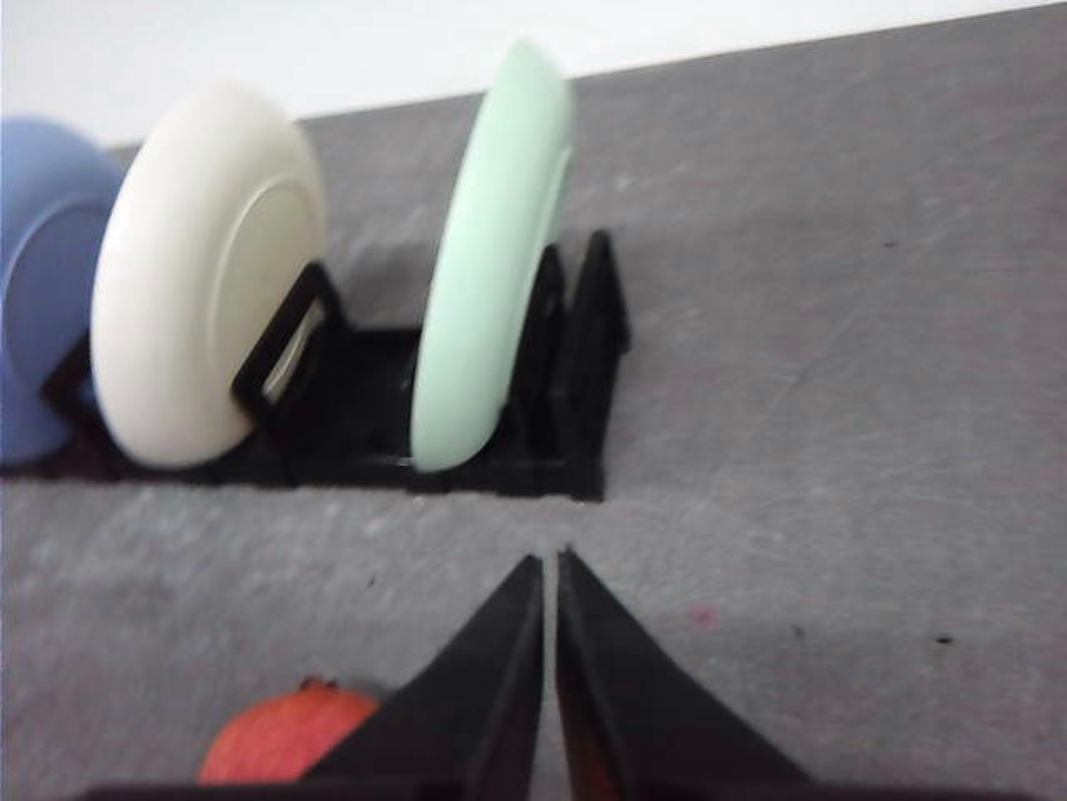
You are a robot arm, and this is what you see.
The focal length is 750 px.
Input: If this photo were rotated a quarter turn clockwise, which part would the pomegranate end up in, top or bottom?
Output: top
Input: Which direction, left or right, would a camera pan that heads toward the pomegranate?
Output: left
